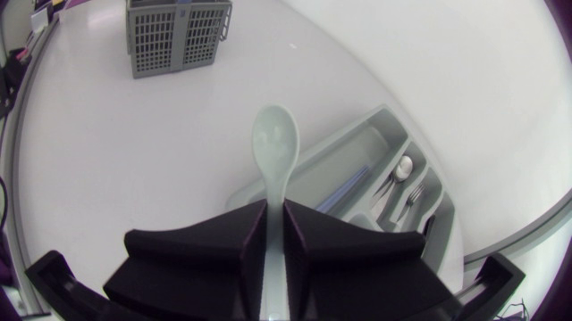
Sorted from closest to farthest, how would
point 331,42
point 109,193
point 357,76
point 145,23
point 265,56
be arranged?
point 109,193 < point 145,23 < point 265,56 < point 357,76 < point 331,42

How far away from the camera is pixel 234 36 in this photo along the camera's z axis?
0.398 meters

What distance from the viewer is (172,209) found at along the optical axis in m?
0.179

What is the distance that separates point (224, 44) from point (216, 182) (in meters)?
0.298

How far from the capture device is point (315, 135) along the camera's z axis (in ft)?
1.025

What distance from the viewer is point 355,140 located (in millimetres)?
345

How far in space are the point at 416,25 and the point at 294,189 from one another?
1.991 ft

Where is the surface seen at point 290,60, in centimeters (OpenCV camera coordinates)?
(2.7, -20.1, 42.0)

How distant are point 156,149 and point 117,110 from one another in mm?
91

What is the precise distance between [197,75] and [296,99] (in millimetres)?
172

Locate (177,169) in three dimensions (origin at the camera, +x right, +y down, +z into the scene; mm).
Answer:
(-110, 21, 203)

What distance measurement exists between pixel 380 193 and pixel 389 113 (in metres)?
0.163

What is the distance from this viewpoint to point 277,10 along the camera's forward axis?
0.621m

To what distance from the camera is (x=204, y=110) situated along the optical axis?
259 millimetres

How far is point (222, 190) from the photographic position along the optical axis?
212 mm

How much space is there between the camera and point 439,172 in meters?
0.452

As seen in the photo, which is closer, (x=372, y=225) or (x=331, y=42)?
(x=372, y=225)

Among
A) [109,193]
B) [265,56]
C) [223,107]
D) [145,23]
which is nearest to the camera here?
[109,193]

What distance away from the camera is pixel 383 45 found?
529 mm

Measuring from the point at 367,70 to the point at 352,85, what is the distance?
0.186 metres

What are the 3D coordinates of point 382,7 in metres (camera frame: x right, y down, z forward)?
(0.335, -0.461, 0.469)

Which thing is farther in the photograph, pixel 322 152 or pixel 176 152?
pixel 322 152
